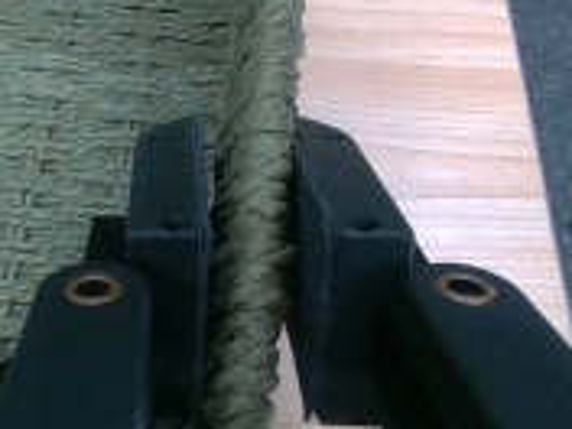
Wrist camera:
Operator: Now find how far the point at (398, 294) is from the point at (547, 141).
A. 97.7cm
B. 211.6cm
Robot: A
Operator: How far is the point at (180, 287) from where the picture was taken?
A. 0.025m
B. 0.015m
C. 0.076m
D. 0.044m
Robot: C
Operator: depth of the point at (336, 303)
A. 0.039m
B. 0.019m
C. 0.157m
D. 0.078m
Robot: D
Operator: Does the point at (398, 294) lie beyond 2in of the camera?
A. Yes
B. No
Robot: A
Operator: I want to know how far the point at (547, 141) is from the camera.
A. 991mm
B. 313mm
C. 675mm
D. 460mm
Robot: A
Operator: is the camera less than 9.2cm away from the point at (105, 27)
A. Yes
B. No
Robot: B
